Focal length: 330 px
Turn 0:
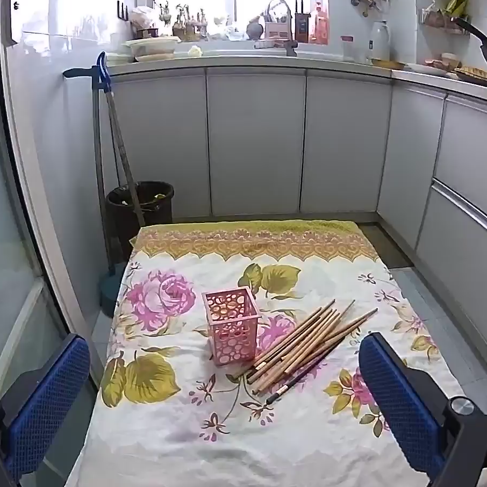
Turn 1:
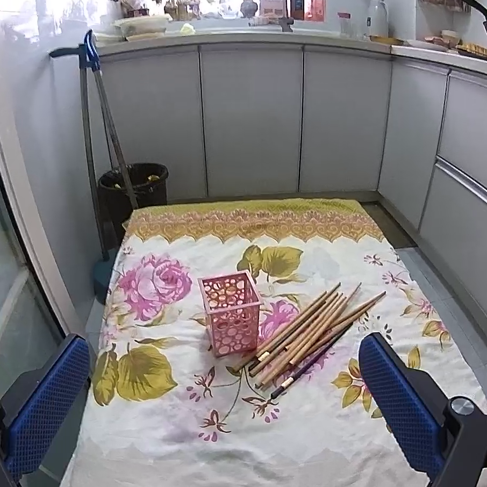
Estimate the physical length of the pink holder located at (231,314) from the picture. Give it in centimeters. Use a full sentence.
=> At full length, the pink holder located at (231,314) measures close to 12.6 centimeters.
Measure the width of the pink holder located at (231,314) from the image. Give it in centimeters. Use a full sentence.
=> The width across the pink holder located at (231,314) works out to 7.3 centimeters.
